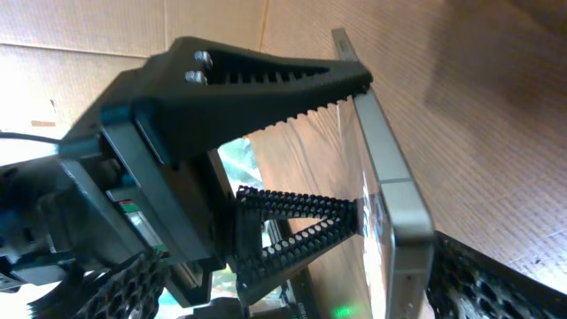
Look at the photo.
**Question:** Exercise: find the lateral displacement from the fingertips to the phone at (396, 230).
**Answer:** right 2.3 cm

